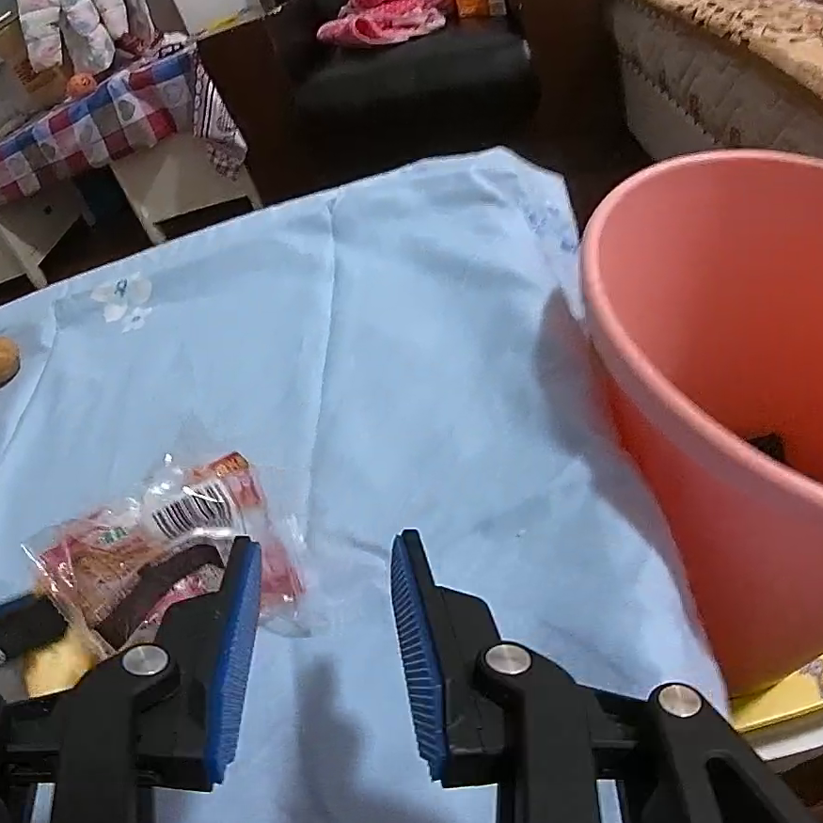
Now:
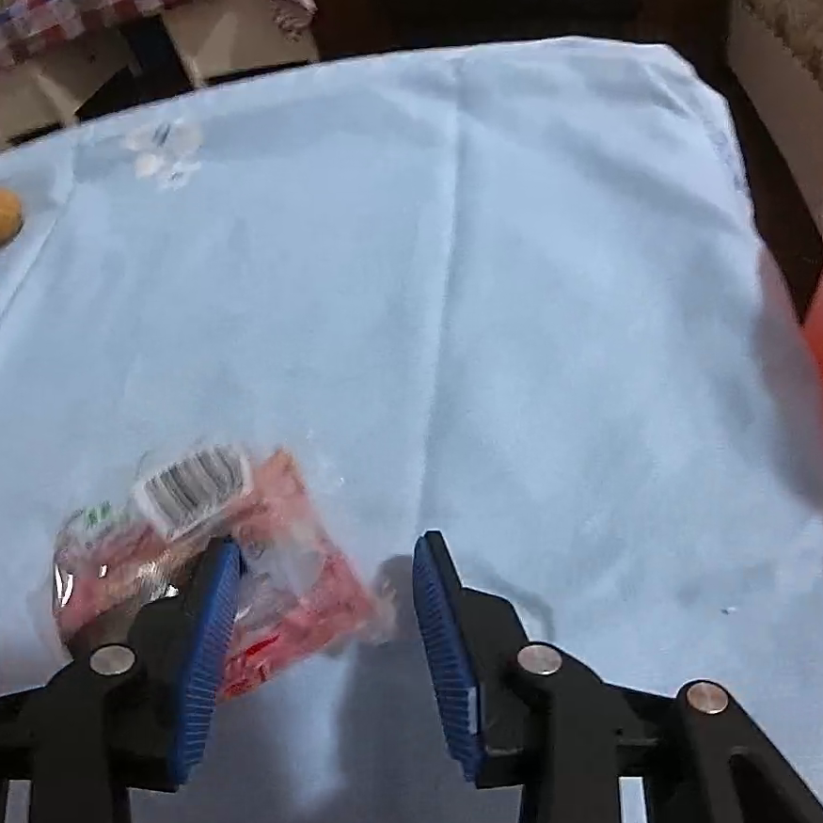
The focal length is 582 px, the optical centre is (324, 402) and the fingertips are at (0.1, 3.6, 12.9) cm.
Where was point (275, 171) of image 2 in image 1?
[204, 308]
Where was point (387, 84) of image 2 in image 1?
[281, 229]
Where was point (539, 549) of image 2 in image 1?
[380, 517]
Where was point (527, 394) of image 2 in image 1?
[375, 426]
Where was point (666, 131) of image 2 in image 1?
[486, 223]
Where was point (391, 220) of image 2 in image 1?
[286, 331]
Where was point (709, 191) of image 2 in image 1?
[515, 262]
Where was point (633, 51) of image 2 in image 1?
[469, 162]
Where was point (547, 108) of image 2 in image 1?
[397, 225]
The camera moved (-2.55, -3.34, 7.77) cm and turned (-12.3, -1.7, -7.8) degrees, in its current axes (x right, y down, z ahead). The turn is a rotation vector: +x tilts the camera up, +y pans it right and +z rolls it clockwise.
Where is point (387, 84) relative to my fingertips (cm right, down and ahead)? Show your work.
In image 1: (281, 229)
Lens distortion: too large to triangulate
Depth by eye ~ 23.7 cm
Right of the camera ~ 2.9 cm
Down from the camera ~ -14.6 cm
From the fingertips = (right, down, depth) - fingertips = (2.9, -14.6, 23.7) - (0.1, 3.6, 12.9) = (2.8, -18.2, 10.8) cm
Would closing now pinch that exact spot? no
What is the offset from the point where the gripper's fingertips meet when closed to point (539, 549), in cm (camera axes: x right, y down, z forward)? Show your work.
In image 1: (380, 517)
Lens distortion: noticeable, but triangulation still works here
Without the rotation = (380, 517) rotated by (12.3, 1.7, 7.8) degrees = (389, 399)
Shift in x = 389 - 539 = -150 px
Pixels from centre = 389 - 324 = 65 px
Depth = (focal length * move right - pixels from centre * move ahead) / shift = (582 * (-2.55) - 65 * 7.77) / (-150) = (-1484.1 - 505.05) / (-150) = -1989.15 / (-150) = 13.3 cm
Right of the camera ~ 5.3 cm
Down from the camera ~ 3.6 cm
From the fingertips = (right, down, depth) - fingertips = (5.3, 3.6, 13.3) - (0.1, 3.6, 12.9) = (5.2, 0.0, 0.4) cm
Would closing now pinch that exact spot? no
